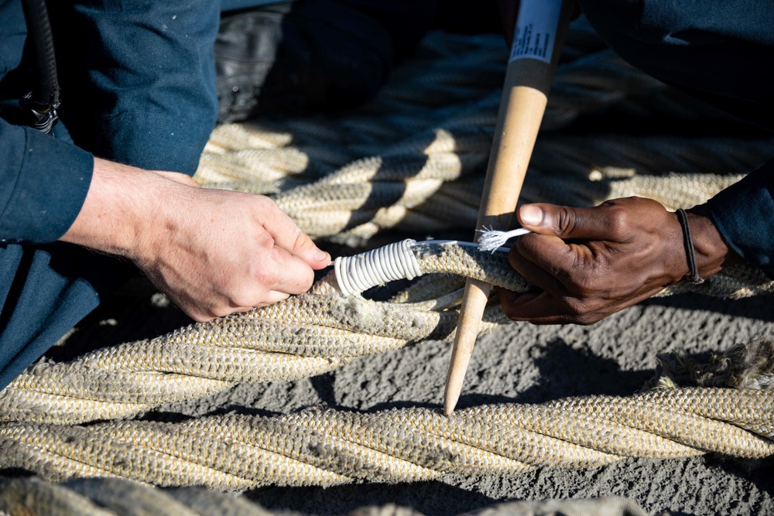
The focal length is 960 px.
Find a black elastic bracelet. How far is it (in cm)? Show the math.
Pixel: (689, 248)
Edge pixels: (680, 208), (696, 282)
Size in pixels = √((696 - 680)² + (282 - 208)²) = 76 px
Physical size ≈ 5.3 cm
Depth = focal length × physical size / size in pixels = 960 × 5.3 / 76 = 66.9 cm
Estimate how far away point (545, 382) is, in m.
0.751
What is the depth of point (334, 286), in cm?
68.2
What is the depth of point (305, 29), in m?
0.839
